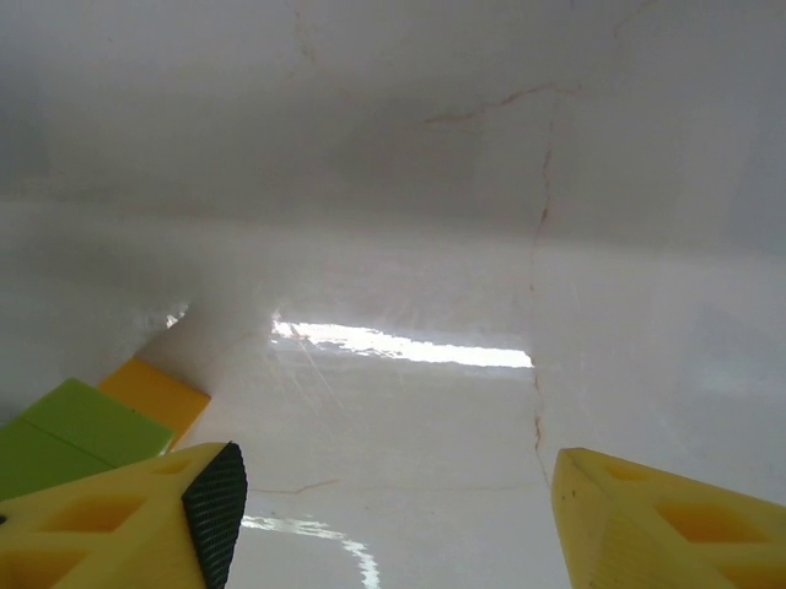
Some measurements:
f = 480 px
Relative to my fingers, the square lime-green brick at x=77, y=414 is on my left.
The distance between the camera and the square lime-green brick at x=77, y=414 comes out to 14.3 cm.
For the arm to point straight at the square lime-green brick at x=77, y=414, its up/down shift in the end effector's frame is 2.4 cm down.
